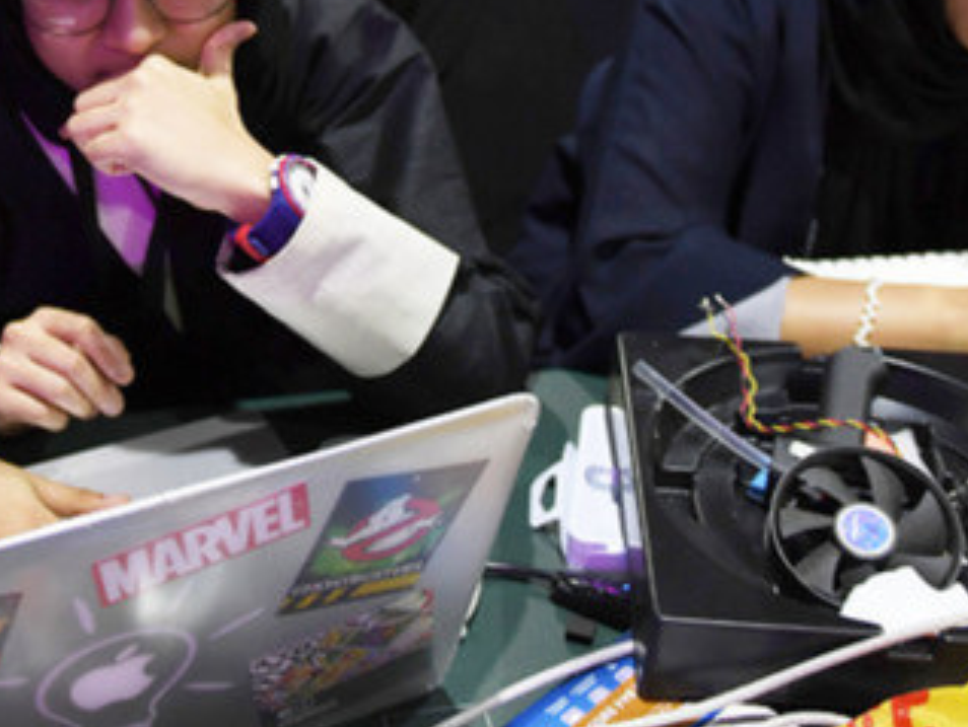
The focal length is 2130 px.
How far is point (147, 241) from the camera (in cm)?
135.7
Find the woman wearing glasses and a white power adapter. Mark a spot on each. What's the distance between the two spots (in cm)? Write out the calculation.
Woman wearing glasses: at (147, 138), depth ≈ 121.0 cm
White power adapter: at (585, 494), depth ≈ 117.2 cm
Gap across the image ≈ 31.4 cm
Depth gap = 121.0 - 117.2 = 3.8 cm
Total distance = √(gap across the image² + depth gap²) = √(31.4² + 3.8²) = 31.6 cm
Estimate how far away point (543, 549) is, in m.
1.174
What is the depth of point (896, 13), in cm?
145.0
